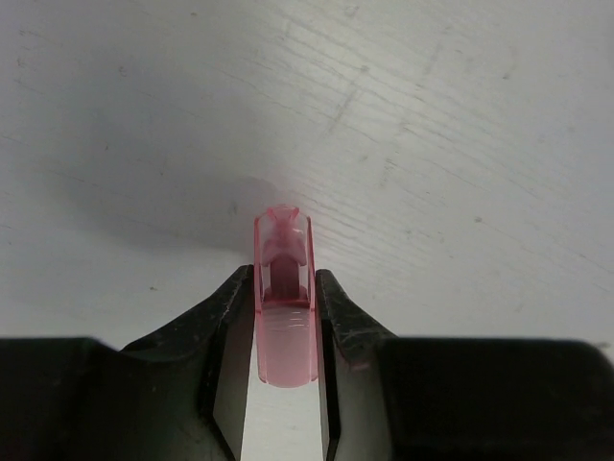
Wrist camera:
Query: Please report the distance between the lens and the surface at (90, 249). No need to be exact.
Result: Around 15 centimetres.
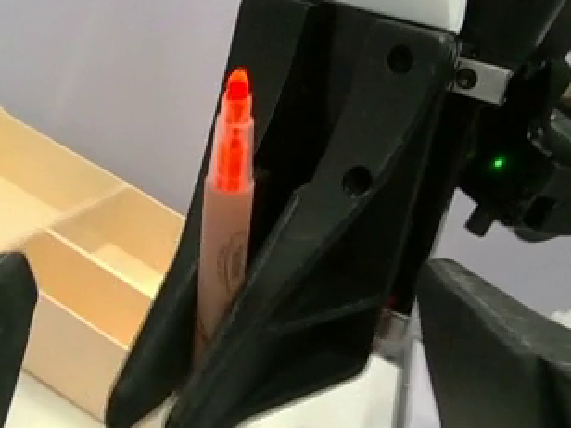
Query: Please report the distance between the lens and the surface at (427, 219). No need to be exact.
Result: Around 22 centimetres.
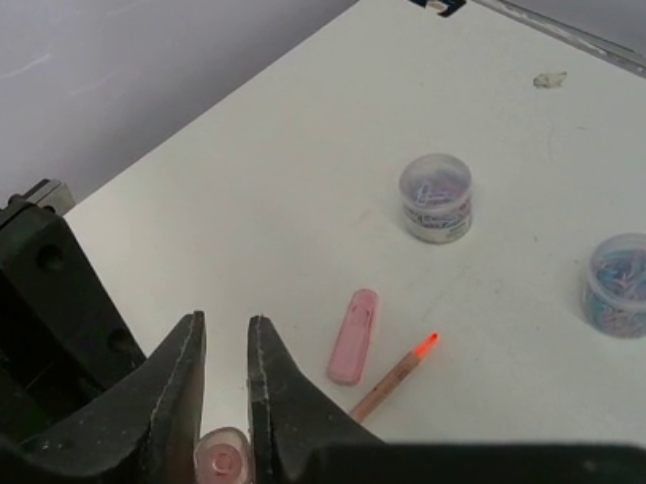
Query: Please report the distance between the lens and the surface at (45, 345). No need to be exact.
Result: Around 17 centimetres.
